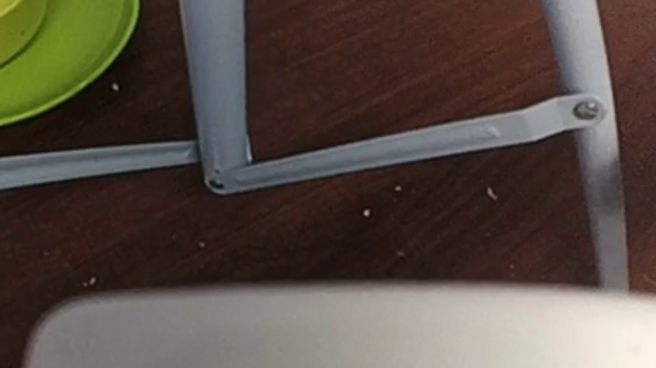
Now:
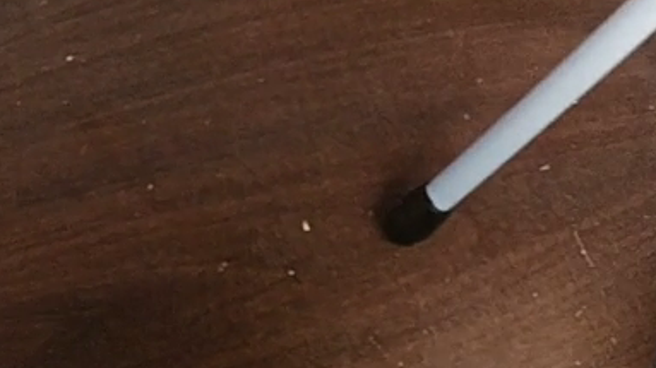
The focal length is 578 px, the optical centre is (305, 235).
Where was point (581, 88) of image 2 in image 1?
out of view
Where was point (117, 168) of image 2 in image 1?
out of view
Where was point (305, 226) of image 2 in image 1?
out of view
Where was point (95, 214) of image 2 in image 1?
out of view
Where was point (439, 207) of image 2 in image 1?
out of view
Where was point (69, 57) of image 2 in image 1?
out of view
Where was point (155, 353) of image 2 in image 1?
out of view
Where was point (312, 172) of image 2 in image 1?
out of view
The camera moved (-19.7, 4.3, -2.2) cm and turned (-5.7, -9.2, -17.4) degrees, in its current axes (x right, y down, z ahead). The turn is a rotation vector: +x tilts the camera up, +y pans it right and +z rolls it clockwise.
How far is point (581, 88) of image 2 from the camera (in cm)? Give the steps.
Match in image 1: out of view, so can't triangulate
Depth by eye ≈ 17.6 cm
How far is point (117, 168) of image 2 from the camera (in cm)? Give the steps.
Match in image 1: out of view, so can't triangulate
Depth by eye ≈ 25.3 cm
